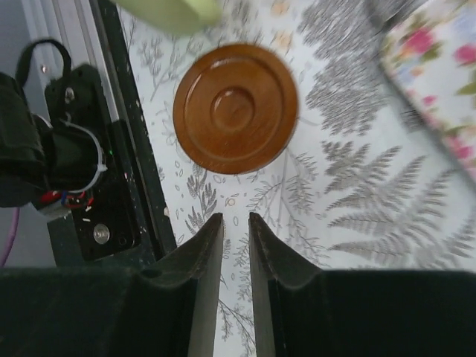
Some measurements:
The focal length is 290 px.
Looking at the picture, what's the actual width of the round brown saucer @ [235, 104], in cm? approximately 10.8 cm
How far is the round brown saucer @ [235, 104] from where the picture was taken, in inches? approximately 9.6 in
